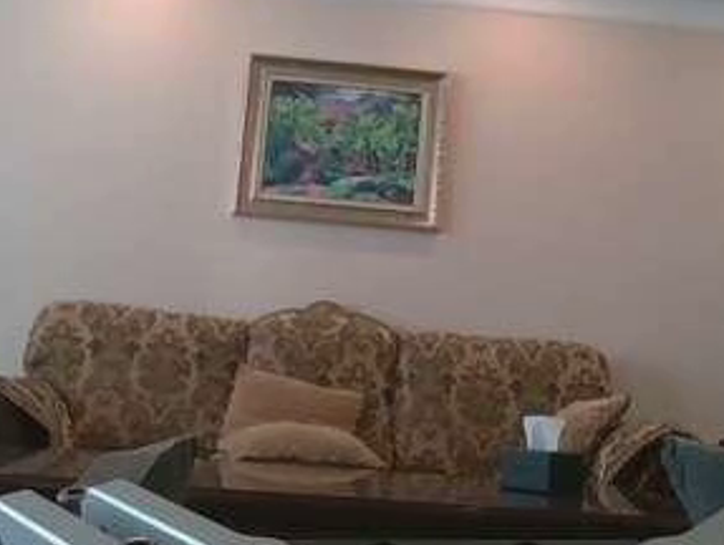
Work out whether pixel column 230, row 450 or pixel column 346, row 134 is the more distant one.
The farther one is pixel column 346, row 134.
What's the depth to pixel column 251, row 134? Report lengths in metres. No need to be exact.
Pixel column 251, row 134 sits about 3.8 m away.
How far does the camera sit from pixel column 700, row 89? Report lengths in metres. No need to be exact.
About 4.0 m.
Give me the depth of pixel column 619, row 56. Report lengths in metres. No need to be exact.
Its depth is about 4.0 m.
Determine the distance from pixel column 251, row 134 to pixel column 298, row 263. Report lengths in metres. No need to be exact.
About 0.5 m apart.
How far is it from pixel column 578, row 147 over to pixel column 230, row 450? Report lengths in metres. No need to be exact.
Just about 2.0 m.
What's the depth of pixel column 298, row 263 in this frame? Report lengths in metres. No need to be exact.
I'd say 3.8 m.
